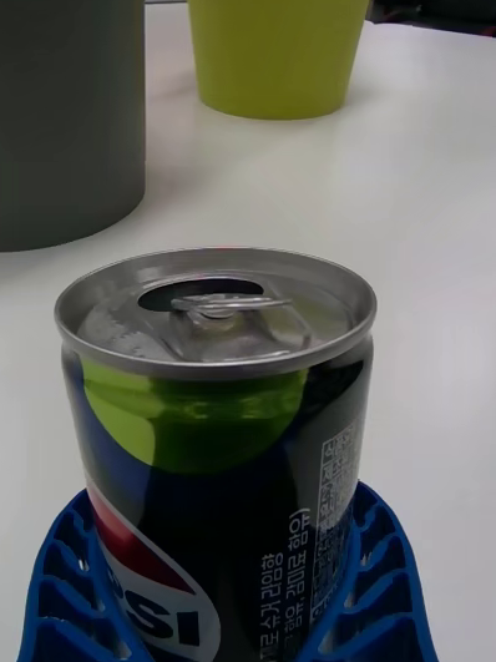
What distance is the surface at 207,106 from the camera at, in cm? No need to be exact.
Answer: 49 centimeters
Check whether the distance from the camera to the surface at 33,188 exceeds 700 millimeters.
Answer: No
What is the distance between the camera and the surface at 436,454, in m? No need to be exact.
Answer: 0.19 meters
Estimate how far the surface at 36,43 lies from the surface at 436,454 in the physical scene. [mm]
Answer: 256 millimeters
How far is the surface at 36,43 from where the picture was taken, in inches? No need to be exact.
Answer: 9 inches
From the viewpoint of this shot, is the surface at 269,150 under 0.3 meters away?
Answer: No
